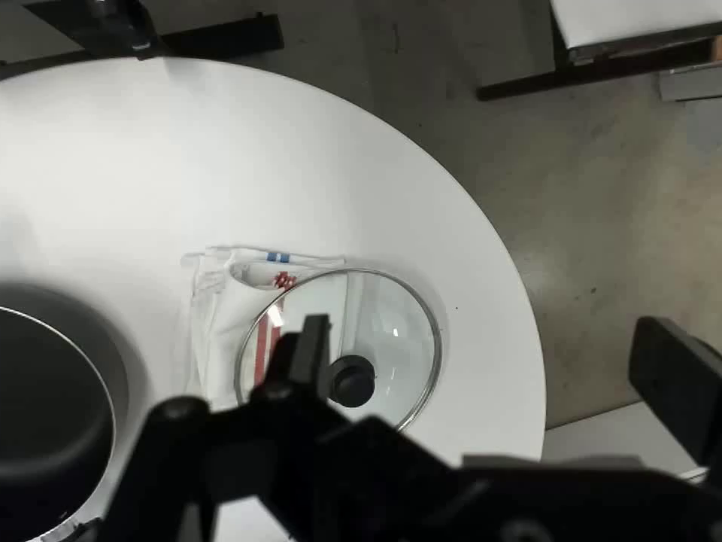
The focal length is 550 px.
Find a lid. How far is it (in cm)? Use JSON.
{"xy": [385, 336], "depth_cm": 66.4}
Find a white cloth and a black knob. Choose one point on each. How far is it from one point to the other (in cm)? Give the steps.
White cloth: at (244, 275), depth ≈ 57.7 cm
Black knob: at (352, 369), depth ≈ 60.1 cm
Gap across the image ≈ 15.2 cm
Depth gap = 60.1 - 57.7 = 2.4 cm
Distance = √(gap across the image² + depth gap²) = √(15.2² + 2.4²) = 15.4 cm
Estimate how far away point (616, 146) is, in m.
1.539
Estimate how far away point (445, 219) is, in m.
0.651
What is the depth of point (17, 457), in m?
0.606
